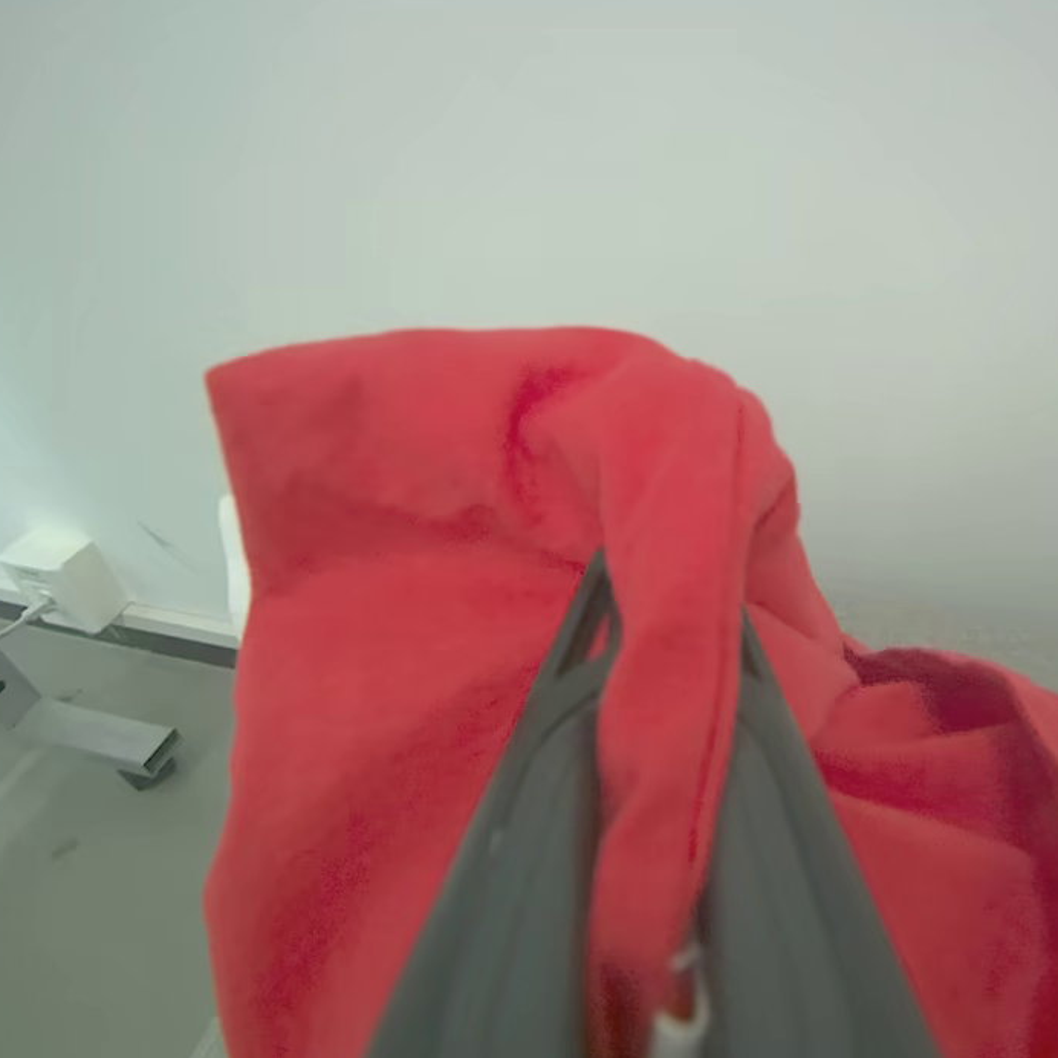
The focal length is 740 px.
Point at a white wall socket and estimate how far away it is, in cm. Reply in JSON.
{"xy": [58, 566], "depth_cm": 67.7}
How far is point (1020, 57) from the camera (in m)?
0.305
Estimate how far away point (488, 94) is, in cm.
36.8
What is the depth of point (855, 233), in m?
0.361
